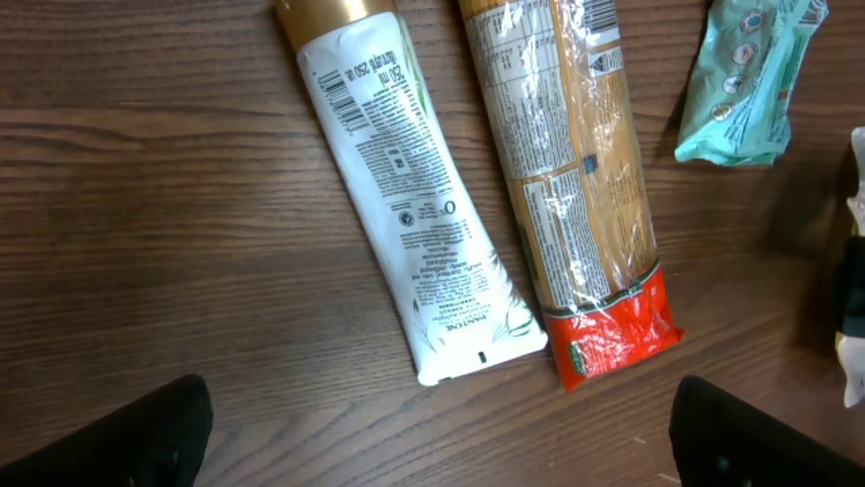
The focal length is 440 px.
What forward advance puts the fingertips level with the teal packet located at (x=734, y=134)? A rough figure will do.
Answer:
200 mm
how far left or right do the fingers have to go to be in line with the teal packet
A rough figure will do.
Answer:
right: 185 mm
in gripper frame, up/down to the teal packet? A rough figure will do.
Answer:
up: 15 mm
